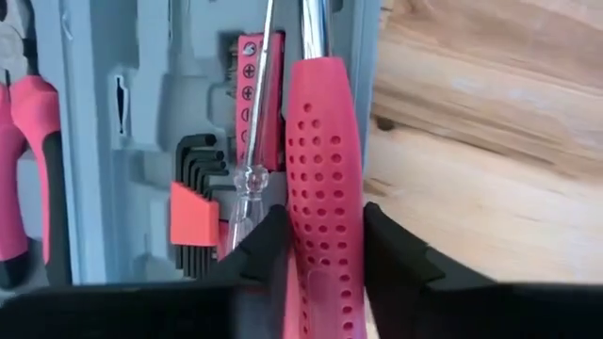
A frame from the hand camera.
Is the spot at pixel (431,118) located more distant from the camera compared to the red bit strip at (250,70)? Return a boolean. true
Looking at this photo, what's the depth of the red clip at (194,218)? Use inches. approximately 4.9 in
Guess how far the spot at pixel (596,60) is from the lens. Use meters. approximately 0.118 m
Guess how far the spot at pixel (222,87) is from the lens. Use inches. approximately 4.8 in
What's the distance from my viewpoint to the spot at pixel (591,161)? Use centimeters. approximately 12.4 cm
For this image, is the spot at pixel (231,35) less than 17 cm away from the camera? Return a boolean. true
